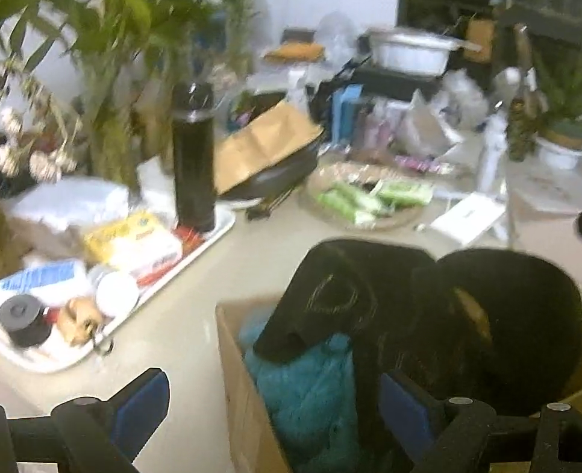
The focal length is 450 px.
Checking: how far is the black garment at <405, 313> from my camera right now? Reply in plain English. Seen from the camera, the black garment at <405, 313> lies at a depth of 22.3 centimeters.
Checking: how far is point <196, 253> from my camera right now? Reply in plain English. Seen from the camera, point <196, 253> lies at a depth of 61.9 centimeters.
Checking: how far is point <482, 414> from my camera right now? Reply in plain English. Seen from the camera, point <482, 414> lies at a depth of 9.2 centimeters.
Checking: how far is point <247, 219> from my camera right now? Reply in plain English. Seen from the camera, point <247, 219> lies at a depth of 74.3 centimeters.
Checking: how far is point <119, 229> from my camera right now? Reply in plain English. Seen from the camera, point <119, 229> lies at a depth of 60.4 centimeters.
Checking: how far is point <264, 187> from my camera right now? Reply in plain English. Seen from the camera, point <264, 187> lies at a depth of 75.2 centimeters.
